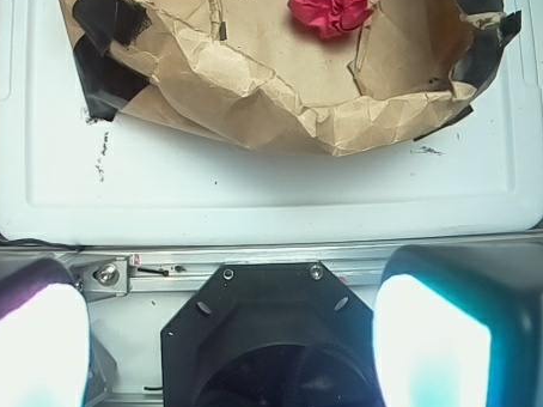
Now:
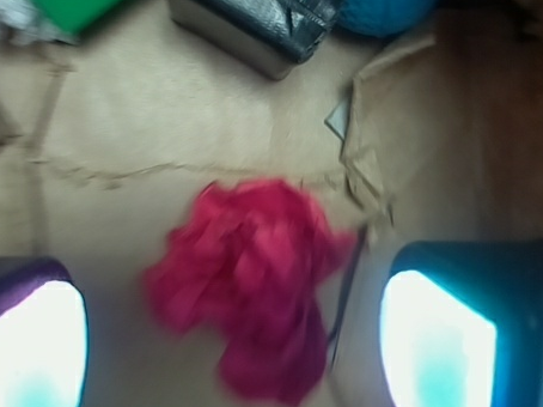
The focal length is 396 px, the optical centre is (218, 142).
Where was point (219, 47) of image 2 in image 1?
out of view
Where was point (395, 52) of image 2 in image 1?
out of view
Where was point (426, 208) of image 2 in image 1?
[398, 2]
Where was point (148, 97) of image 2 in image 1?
out of view
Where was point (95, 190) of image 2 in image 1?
out of view
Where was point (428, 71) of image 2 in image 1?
out of view
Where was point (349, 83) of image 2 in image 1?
out of view
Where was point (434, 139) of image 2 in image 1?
out of view
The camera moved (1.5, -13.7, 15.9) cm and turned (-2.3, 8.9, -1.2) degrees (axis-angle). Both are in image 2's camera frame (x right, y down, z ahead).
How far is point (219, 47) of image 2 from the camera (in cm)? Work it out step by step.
In image 1: out of view, so can't triangulate
Depth: about 13.3 cm
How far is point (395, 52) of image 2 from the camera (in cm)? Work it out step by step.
In image 1: out of view, so can't triangulate
Depth: about 12.4 cm
